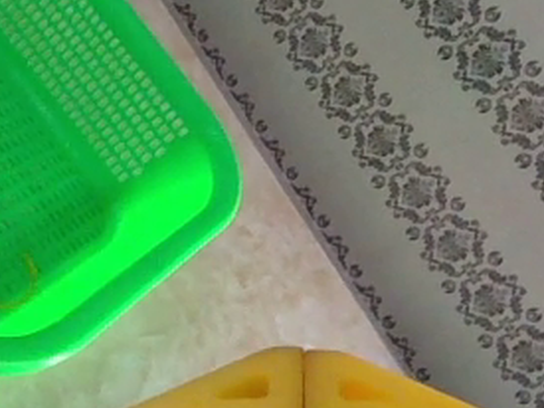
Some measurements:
Check whether the distance from the camera to the surface at column 279, row 137 exceeds 200 cm.
a) Yes
b) No
b) No
In this picture, how far from the camera is the surface at column 541, row 313?
a) 70.9 cm
b) 141.5 cm
c) 282.4 cm
a) 70.9 cm
From the camera, how far is the surface at column 66, row 44?
a) 98.4 cm
b) 55.6 cm
c) 174.0 cm
b) 55.6 cm
dist the surface at column 541, row 313 to the surface at column 101, row 197?
a) 62.0 cm
b) 40.4 cm
b) 40.4 cm
Depth of the surface at column 345, row 383 from the viewer?
a) 16.3 cm
b) 4.4 cm
c) 2.3 cm
d) 8.5 cm
d) 8.5 cm
How much distance separates the camera from the surface at column 438, row 102?
a) 71.1 cm
b) 141.4 cm
c) 35.8 cm
d) 281.1 cm
a) 71.1 cm
